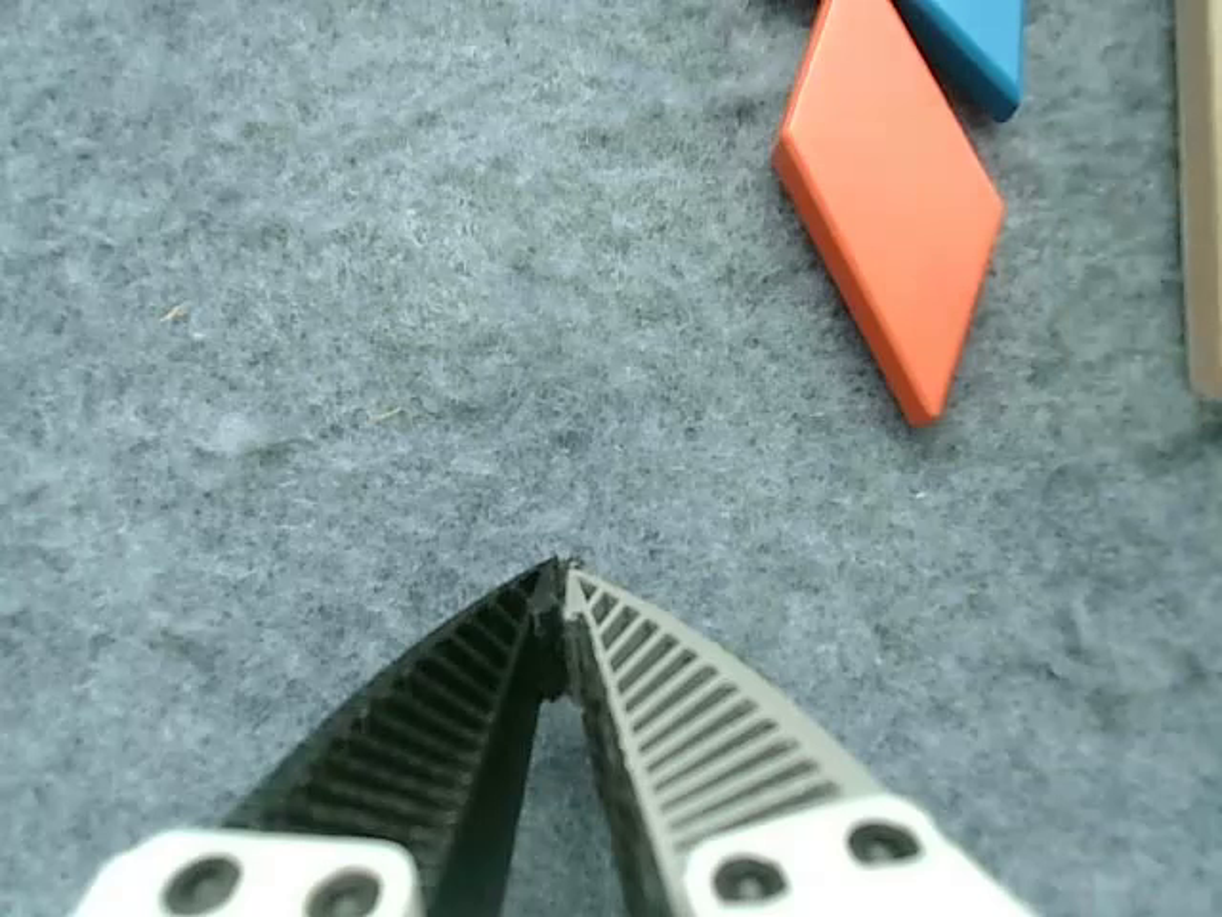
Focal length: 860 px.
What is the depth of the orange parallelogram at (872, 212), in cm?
12.6
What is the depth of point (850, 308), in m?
0.129
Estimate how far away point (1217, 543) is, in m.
0.127
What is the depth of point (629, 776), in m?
0.086
